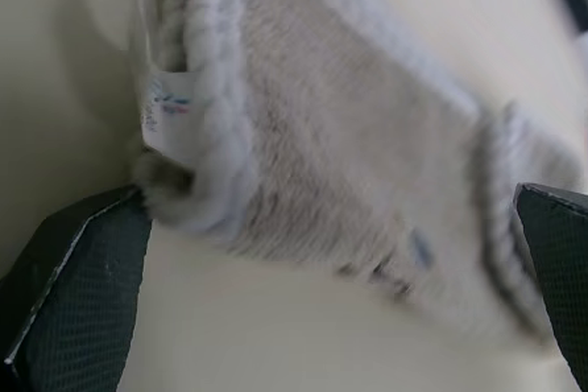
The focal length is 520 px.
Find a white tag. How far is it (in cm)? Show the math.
Position in the image: (170, 112)
Endpoints: (141, 115), (199, 121)
Size in the image = √((199 - 141)² + (121 - 115)²) = 58 px
Real size ≈ 1.0 cm
Depth = focal length · real size / size in the image = 520 · 1.0 / 58 = 9.0 cm
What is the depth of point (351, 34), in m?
0.160
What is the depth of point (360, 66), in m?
0.163
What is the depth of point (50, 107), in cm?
8.6
